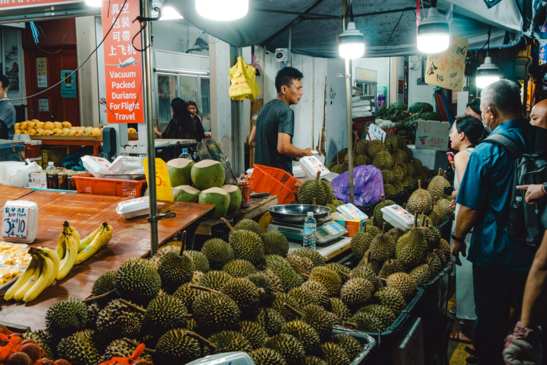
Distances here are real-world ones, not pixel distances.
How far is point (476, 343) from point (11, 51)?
34.7 feet

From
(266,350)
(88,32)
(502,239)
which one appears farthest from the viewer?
(88,32)

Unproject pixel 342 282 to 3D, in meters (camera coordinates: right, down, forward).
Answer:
(0.37, 0.54, 2.25)

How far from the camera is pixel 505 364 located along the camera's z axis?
2.30 metres

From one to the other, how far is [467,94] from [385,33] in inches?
184

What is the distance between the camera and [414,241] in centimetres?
264

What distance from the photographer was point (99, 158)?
3.19m

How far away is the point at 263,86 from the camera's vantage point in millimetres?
6418

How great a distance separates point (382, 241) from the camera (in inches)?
106

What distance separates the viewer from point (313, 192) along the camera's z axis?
11.7 ft

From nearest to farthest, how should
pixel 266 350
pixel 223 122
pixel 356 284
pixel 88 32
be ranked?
pixel 266 350, pixel 356 284, pixel 223 122, pixel 88 32

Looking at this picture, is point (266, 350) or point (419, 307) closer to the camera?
point (266, 350)

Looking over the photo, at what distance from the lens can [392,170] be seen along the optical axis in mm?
5375

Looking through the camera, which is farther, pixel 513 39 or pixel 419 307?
pixel 513 39

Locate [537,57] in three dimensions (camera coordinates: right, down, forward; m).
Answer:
(3.99, -1.88, 6.29)

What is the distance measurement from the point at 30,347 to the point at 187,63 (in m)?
8.20

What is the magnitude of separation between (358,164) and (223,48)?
2984 mm

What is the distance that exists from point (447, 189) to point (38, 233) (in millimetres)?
3574

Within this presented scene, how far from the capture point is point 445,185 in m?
4.52

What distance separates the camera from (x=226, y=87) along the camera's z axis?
22.1 ft

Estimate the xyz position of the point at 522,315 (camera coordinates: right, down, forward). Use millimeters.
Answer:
(1234, 657, 2064)

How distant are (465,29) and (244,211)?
4.12 meters

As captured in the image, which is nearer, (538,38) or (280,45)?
(538,38)
